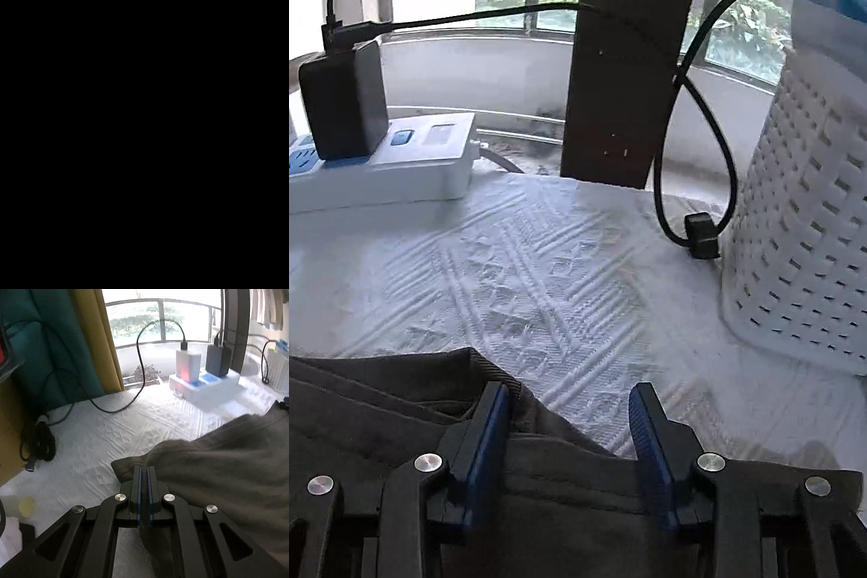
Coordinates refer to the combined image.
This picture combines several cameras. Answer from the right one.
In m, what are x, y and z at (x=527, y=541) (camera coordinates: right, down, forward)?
(-0.014, 0.070, 0.083)

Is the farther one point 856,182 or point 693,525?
point 856,182

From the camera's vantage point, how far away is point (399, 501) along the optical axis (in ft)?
0.195

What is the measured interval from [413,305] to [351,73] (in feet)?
0.426

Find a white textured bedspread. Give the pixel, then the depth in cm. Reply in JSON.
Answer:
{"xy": [542, 279], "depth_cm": 16.5}

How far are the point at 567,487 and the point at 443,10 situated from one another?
1996 millimetres

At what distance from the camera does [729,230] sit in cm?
17.6

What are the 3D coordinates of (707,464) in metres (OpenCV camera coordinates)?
(0.030, 0.040, 0.074)

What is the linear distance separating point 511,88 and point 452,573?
1771 millimetres

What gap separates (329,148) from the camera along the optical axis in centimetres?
16.7

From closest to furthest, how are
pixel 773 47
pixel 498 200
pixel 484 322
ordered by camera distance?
pixel 484 322 < pixel 498 200 < pixel 773 47

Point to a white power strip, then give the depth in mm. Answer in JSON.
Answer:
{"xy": [353, 180], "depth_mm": 175}

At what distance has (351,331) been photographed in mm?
137

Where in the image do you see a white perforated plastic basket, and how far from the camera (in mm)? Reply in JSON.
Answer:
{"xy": [851, 227], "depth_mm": 95}

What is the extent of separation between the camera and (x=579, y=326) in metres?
0.151

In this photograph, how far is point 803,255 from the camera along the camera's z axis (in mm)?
111

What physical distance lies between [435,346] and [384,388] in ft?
0.097

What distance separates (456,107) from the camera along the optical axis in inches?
62.34

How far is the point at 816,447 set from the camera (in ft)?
0.392

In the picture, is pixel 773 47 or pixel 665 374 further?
pixel 773 47
